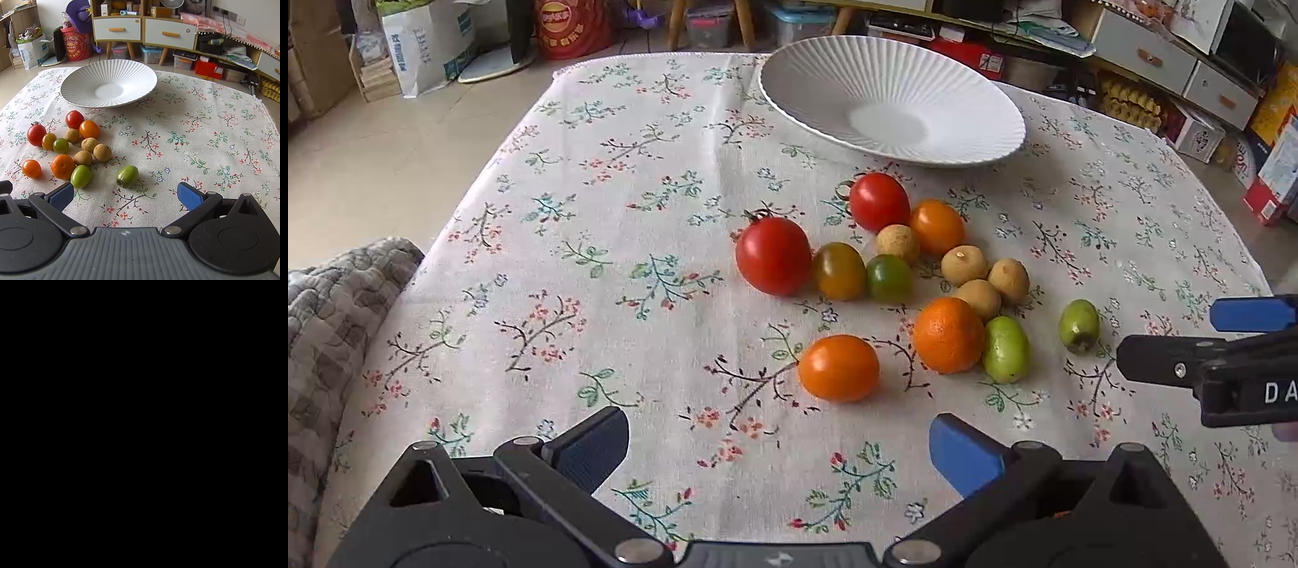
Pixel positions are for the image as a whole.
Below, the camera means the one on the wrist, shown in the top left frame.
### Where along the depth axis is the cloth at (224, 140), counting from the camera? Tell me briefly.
25 cm, roughly.

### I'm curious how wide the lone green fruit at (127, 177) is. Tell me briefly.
About 3 cm across.

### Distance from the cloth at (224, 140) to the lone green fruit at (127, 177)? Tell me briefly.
Looks like 19 cm.

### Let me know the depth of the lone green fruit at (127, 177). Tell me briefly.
Roughly 20 cm.

